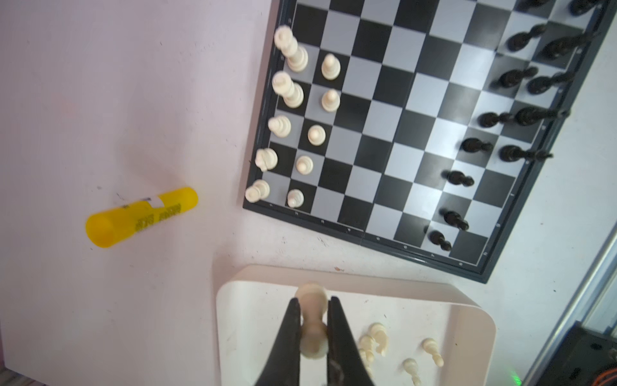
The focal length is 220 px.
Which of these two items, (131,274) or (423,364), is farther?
(131,274)

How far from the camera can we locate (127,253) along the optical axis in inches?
10.92

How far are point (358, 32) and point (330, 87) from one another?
0.046m

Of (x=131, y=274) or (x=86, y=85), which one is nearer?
(x=86, y=85)

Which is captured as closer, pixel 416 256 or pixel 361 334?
pixel 416 256

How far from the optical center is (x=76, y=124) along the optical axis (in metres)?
0.251

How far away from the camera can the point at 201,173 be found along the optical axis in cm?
24.3

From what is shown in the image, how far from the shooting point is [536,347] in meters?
0.238

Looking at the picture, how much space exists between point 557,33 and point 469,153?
0.100 m

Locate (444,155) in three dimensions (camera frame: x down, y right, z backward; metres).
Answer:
(-0.028, 0.118, -0.190)

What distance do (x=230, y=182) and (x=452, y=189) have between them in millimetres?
222

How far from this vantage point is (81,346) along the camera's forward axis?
1.052ft

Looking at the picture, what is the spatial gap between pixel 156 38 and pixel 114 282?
0.289 metres

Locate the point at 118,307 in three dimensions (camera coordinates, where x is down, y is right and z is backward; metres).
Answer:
(0.150, -0.265, -0.297)

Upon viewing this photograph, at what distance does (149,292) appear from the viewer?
28.5 centimetres

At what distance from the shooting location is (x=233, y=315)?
0.834 feet

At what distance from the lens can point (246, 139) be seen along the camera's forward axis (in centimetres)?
23.0

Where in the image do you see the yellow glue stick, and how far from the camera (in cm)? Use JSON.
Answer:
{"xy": [141, 217], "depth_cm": 17.8}
